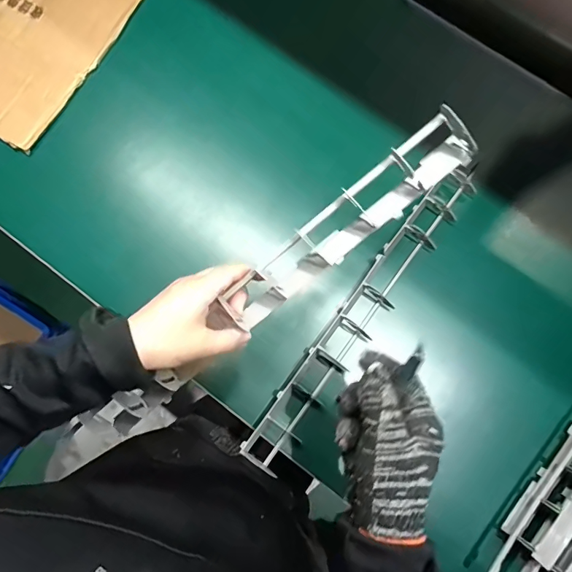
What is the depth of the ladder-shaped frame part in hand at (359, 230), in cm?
35.4
